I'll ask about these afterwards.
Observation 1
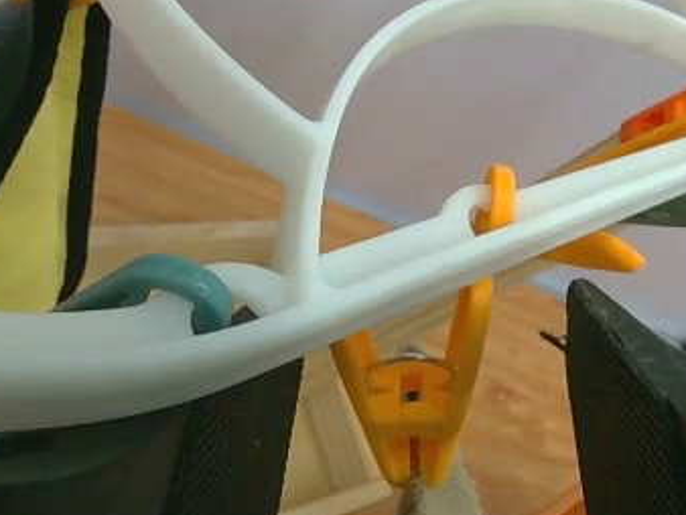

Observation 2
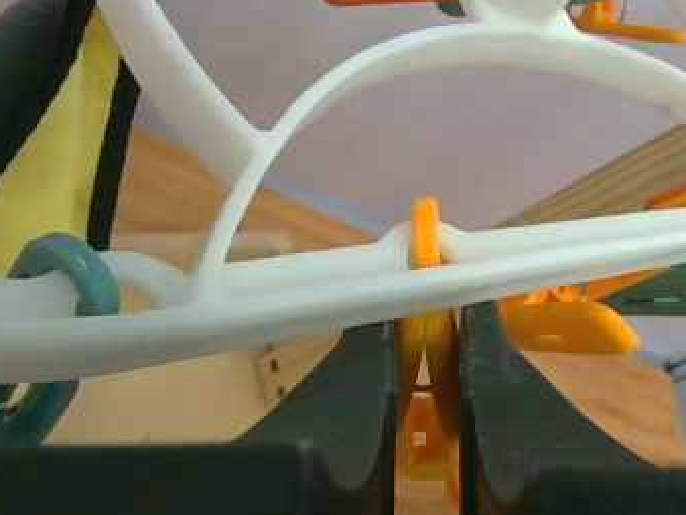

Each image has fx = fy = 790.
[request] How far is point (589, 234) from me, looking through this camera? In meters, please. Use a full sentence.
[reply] The scene depth at point (589, 234) is 0.133 m.
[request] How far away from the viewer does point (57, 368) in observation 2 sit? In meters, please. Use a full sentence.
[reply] The picture puts point (57, 368) in observation 2 at a depth of 0.101 m.
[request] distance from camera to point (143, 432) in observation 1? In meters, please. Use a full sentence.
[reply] From the lens, point (143, 432) in observation 1 is about 0.083 m away.
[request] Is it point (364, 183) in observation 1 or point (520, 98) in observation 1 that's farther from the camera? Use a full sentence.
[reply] Of the pair point (364, 183) in observation 1 and point (520, 98) in observation 1, the one farther out is point (364, 183) in observation 1.
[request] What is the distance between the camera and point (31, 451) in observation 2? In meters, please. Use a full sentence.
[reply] Measured from the camera, point (31, 451) in observation 2 is 0.037 m away.
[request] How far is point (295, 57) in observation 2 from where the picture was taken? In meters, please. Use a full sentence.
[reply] From the lens, point (295, 57) in observation 2 is about 0.628 m away.
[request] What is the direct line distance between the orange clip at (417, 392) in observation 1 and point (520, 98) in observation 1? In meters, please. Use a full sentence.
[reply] Between the orange clip at (417, 392) in observation 1 and point (520, 98) in observation 1, the distance is 0.568 m.
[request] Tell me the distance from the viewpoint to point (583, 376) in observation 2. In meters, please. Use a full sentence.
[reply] Point (583, 376) in observation 2 has a depth from the camera of 0.930 m.
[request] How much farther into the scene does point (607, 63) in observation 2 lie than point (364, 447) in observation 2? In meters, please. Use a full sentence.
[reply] The depth of point (607, 63) in observation 2 exceeds that of point (364, 447) in observation 2 by 0.077 m.
